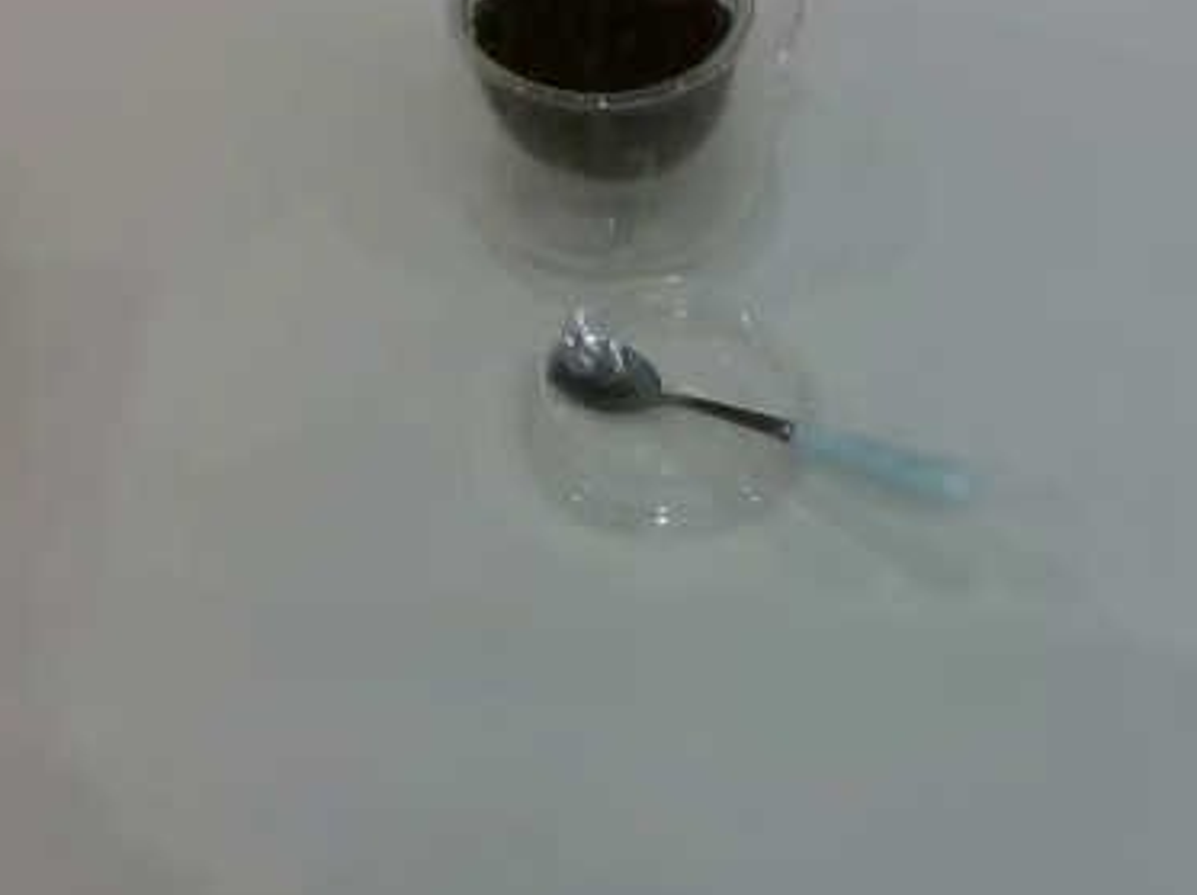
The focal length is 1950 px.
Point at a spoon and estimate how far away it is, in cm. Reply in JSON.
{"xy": [595, 367], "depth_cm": 57.9}
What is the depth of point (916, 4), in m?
0.670
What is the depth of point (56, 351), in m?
0.582
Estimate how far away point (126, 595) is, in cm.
53.9
